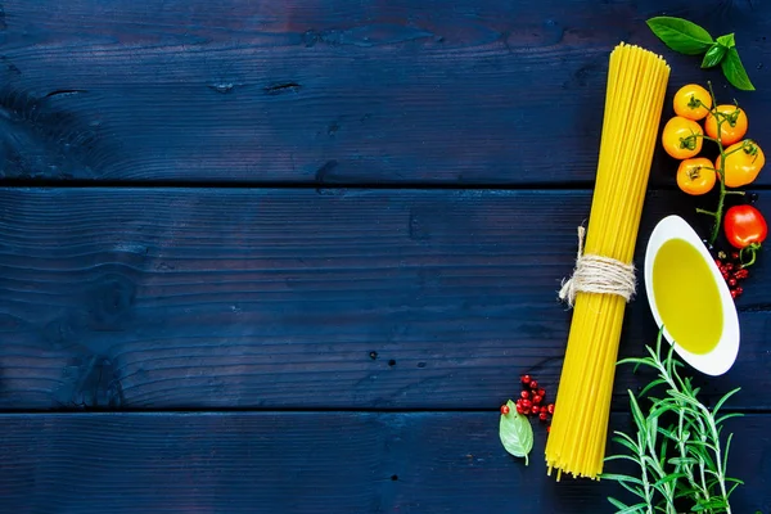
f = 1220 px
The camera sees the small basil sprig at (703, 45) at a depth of 73.7 cm.
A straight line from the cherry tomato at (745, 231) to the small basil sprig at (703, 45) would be 11.6 cm long.
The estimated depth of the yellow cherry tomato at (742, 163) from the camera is 72.3 cm.
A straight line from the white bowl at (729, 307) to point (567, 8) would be 20.6 cm long.
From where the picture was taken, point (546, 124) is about 74.8 cm away.
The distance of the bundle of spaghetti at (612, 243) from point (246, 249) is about 22.1 cm.
